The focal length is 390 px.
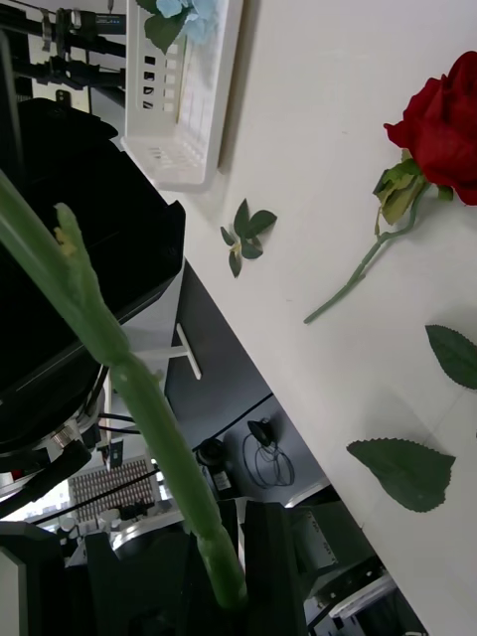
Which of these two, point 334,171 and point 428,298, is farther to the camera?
point 334,171

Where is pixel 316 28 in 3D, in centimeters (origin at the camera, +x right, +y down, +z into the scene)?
(9.0, -31.7, 42.0)

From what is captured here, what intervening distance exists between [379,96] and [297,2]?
0.191 m

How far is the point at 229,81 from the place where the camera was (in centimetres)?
57.0

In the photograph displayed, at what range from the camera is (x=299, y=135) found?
0.468 meters

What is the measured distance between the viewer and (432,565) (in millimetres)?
360

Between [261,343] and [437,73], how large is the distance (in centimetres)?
40.2

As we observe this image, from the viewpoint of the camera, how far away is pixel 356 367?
42.3 cm

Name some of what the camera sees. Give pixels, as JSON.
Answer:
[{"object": "thick green stem", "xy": [149, 398]}]

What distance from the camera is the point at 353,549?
0.616 m

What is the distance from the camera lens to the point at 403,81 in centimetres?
33.0

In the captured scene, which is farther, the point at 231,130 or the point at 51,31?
the point at 51,31

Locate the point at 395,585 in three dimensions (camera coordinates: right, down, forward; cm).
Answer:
(25.5, 42.2, 61.1)

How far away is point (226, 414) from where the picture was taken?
9.179 ft

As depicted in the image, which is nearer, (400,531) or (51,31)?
(400,531)

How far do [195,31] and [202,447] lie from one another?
2.723 m

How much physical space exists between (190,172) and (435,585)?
65.6 centimetres

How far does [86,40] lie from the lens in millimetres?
942
